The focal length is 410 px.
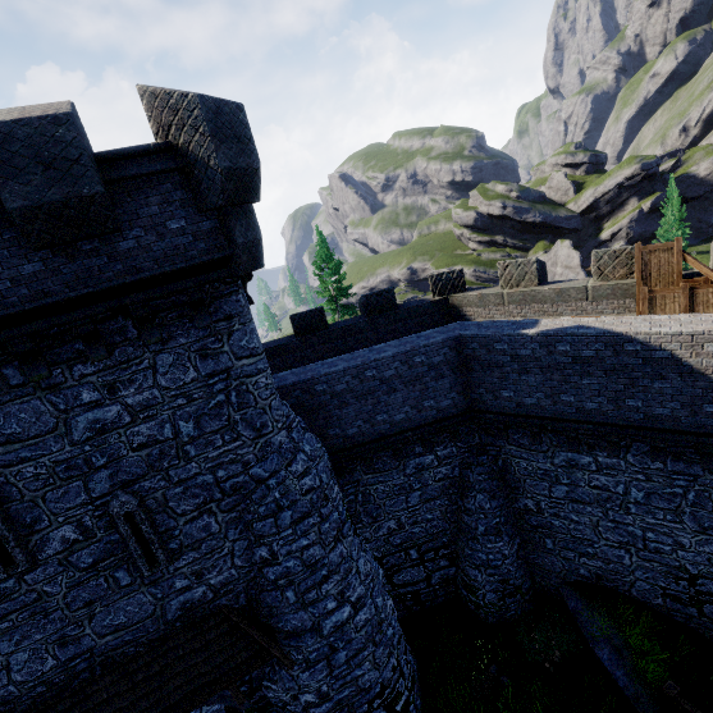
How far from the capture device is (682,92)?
75.6m

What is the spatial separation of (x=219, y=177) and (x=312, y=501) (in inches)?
298

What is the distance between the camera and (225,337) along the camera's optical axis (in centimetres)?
879

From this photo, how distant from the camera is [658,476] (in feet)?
36.9

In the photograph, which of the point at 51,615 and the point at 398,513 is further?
the point at 398,513

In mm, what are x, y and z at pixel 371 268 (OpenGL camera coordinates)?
(2943, 17290, -79482)

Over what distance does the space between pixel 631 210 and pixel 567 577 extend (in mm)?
61310

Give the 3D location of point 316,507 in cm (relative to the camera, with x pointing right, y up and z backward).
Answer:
(-100, -377, -1034)

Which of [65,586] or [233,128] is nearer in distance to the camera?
[233,128]

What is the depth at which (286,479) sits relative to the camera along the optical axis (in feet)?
32.5

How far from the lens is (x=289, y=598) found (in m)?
10.3

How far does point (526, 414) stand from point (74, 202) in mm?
11723

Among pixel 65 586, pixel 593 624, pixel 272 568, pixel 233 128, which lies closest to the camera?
pixel 233 128

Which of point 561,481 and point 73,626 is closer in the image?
point 73,626

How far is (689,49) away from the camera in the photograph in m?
75.3

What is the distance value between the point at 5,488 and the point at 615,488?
14.8 m

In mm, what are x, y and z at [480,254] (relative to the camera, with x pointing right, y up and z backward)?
(19526, 16198, -64437)

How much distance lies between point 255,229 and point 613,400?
9.66m

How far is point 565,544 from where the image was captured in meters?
13.9

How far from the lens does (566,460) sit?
1254 centimetres

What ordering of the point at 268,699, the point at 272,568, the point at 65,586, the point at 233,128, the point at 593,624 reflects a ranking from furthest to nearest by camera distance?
1. the point at 593,624
2. the point at 268,699
3. the point at 272,568
4. the point at 65,586
5. the point at 233,128

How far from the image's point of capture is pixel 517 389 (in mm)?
11921

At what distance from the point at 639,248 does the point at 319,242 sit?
37023mm
